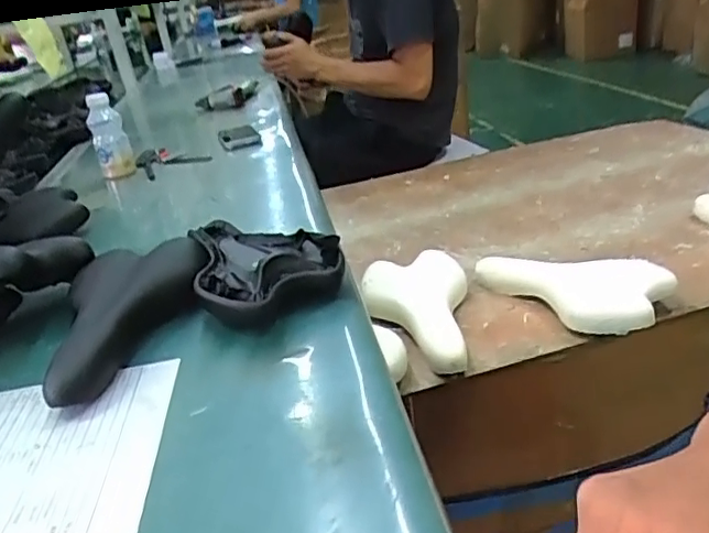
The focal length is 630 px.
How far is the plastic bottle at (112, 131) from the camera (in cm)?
123.3
